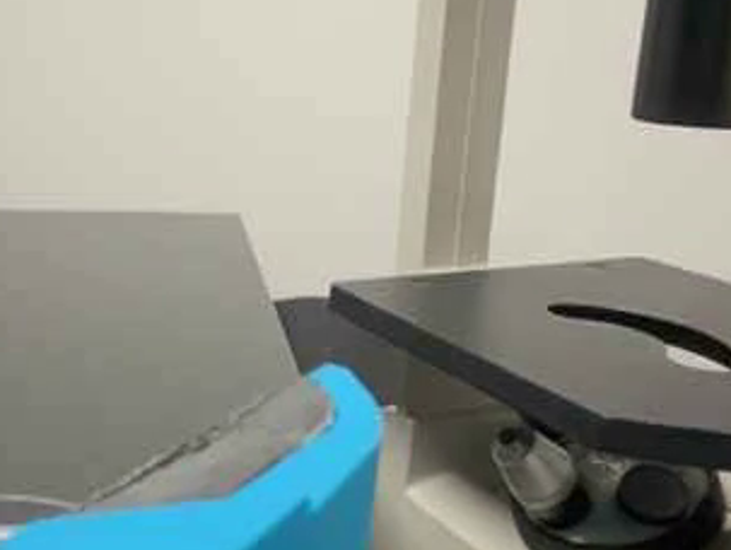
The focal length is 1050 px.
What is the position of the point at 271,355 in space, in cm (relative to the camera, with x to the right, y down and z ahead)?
(-3.7, 3.2, 41.5)

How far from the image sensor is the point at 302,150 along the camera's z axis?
1098 millimetres

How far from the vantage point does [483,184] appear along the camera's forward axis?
0.507m

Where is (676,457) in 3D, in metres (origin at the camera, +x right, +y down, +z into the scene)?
(0.087, 0.052, 0.310)

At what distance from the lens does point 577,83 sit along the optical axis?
1.100 m

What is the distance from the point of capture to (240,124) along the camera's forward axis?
107.3 centimetres

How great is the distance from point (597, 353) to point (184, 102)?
75.8 centimetres

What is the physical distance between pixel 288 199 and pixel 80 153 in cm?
22.2

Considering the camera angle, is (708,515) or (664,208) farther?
(664,208)

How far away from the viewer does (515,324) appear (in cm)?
40.0

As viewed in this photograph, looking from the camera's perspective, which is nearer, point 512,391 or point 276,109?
point 512,391

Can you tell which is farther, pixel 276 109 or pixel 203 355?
pixel 276 109

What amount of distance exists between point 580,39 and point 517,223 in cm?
19.5

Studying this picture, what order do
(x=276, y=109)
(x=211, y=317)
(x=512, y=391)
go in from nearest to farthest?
1. (x=512, y=391)
2. (x=211, y=317)
3. (x=276, y=109)

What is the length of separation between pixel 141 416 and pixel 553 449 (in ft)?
0.484

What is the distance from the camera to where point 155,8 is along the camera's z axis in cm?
102.0

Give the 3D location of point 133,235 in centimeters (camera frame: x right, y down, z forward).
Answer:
(-13.9, -2.4, 62.1)

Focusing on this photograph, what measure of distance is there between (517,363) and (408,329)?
0.051m

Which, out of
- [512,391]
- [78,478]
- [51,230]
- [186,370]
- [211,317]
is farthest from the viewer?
[51,230]

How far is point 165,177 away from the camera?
1069 millimetres

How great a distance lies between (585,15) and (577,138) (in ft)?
0.404

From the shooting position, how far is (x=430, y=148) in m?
0.487

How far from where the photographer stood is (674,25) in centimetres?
36.7
